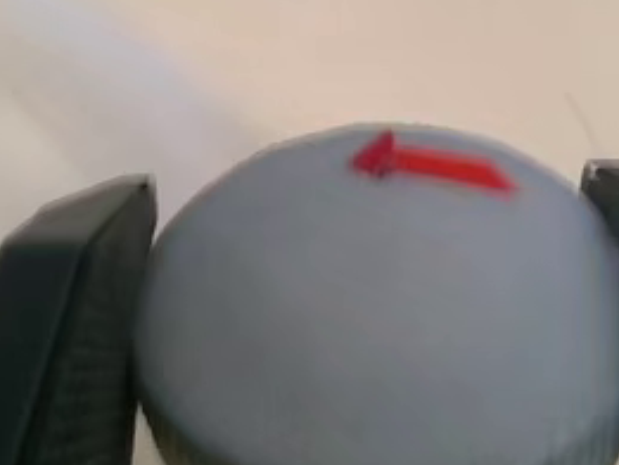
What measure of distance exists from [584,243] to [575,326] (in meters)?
0.010

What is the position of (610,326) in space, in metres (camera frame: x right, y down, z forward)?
(0.026, 0.008, 0.082)

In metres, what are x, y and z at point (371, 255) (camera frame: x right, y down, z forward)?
(0.005, 0.002, 0.082)

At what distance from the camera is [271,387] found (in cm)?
7.6

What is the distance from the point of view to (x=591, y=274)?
85 millimetres

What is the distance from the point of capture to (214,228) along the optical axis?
90 millimetres

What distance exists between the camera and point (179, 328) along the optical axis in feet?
0.273

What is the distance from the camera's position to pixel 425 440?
0.072 meters

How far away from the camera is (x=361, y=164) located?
9.2cm

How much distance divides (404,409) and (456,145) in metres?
0.033

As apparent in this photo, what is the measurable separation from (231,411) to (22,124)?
0.632ft

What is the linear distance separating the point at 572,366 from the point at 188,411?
31 millimetres

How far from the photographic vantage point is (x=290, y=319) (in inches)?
3.12

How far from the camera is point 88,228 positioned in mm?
79

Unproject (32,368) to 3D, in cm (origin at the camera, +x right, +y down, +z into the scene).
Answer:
(-1.9, 0.9, 6.4)

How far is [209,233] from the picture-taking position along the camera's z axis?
3.53 inches

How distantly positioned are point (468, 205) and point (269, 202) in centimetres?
1.9
